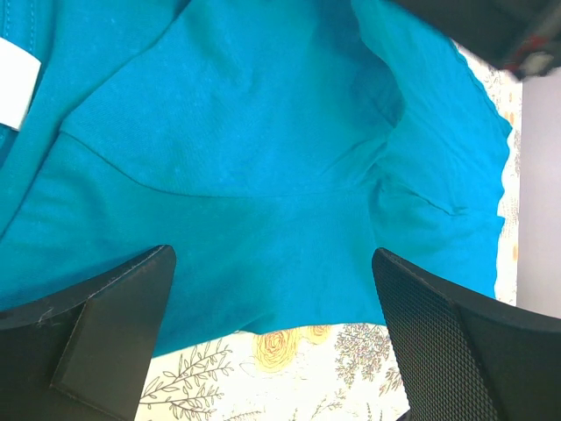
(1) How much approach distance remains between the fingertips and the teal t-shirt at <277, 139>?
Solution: Approx. 0.076 metres.
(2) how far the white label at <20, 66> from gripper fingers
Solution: Approx. 0.113 metres.
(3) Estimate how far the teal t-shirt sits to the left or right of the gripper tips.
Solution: Right 0.003 metres.
